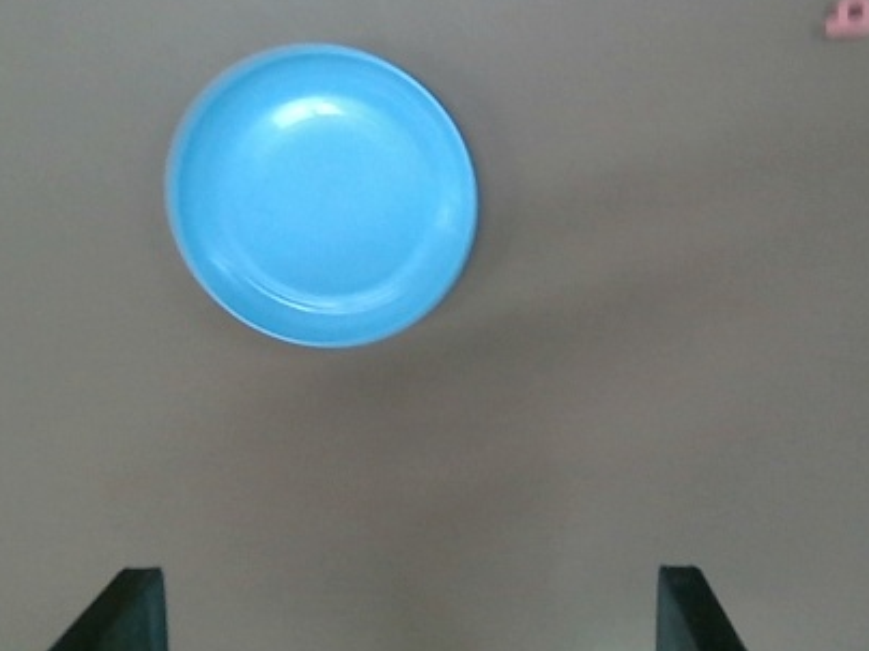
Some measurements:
To reach the blue plate at (323, 196), the hand has to go left.
The photo places the blue plate at (323, 196) at a depth of 0.556 m.
For pointing at the blue plate at (323, 196), the required shift in the wrist image is up.
